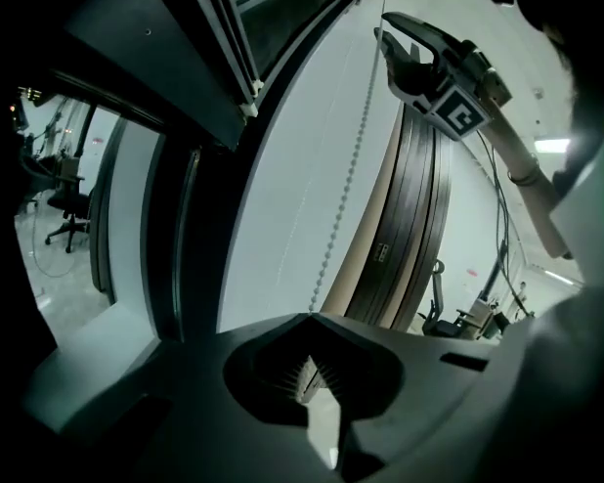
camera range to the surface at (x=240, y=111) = 19.2 centimetres.
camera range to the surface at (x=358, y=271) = 42.9 centimetres.
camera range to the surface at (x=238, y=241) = 28.0 centimetres.
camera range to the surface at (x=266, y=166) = 25.6 centimetres.
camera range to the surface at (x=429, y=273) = 54.7 centimetres.
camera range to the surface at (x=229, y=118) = 17.6 centimetres.
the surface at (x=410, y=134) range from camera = 31.7 centimetres.
